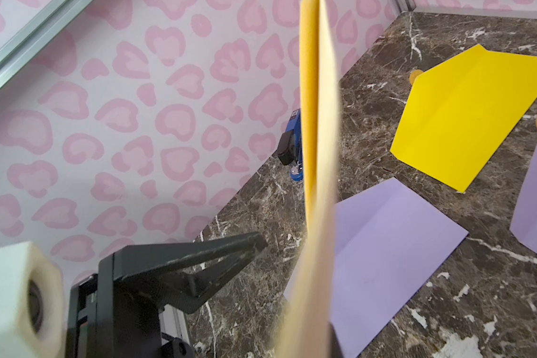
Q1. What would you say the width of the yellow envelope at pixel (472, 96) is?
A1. Roughly 5.6 in.

